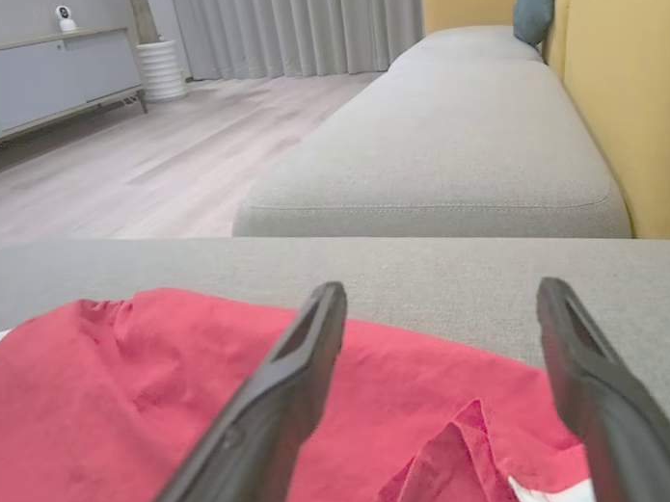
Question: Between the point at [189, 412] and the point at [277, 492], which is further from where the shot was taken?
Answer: the point at [189, 412]

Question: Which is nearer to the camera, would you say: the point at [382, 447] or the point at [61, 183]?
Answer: the point at [382, 447]

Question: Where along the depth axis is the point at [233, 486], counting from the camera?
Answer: around 6.6 cm

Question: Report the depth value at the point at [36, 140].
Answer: around 287.8 cm

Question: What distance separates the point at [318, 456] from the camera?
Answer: around 21.6 cm

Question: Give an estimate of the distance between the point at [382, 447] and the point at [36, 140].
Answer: around 317.8 cm

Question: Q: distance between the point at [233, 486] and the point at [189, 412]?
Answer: around 18.9 cm

